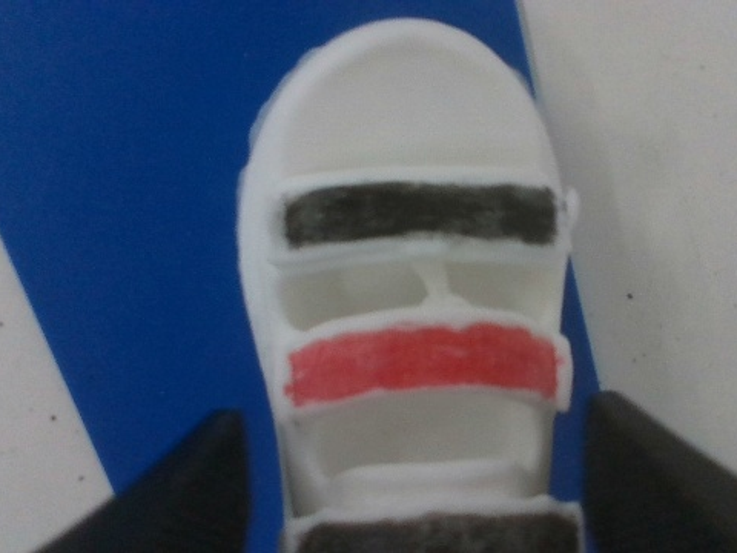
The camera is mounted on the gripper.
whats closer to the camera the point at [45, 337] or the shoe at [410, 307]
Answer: shoe at [410, 307]
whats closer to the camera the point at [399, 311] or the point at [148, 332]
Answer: point at [399, 311]
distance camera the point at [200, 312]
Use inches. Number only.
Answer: 5.6
